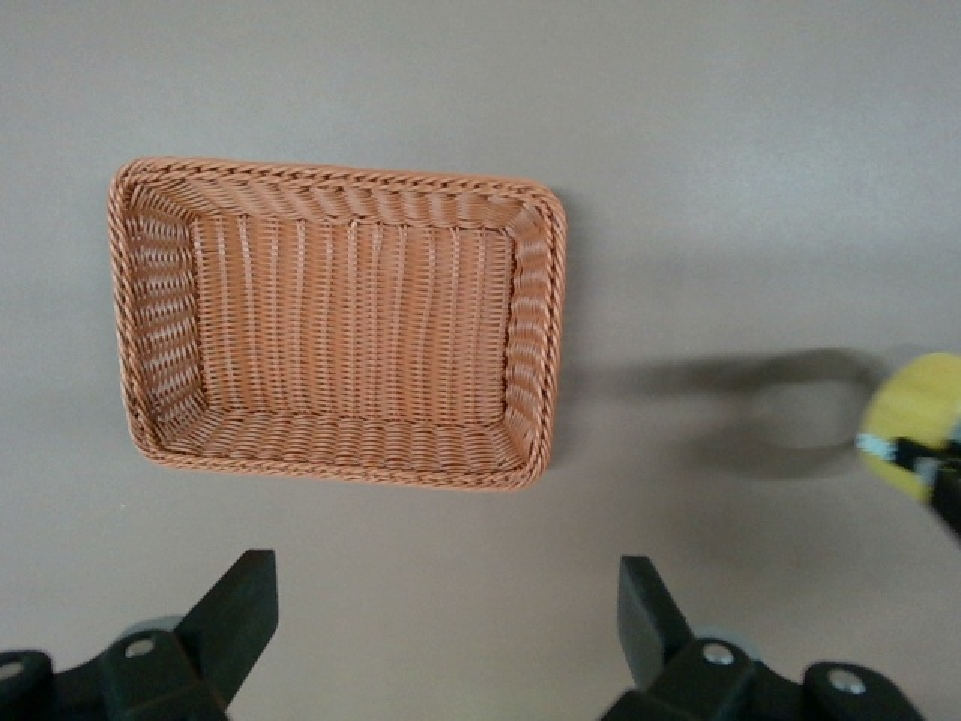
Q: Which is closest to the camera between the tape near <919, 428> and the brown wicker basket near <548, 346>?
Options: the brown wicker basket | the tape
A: the tape
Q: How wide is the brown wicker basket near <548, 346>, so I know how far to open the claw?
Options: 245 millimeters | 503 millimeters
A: 245 millimeters
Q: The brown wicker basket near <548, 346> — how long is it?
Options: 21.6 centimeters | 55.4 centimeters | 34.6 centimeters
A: 34.6 centimeters
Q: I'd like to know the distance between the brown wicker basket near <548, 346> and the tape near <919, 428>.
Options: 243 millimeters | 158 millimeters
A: 243 millimeters
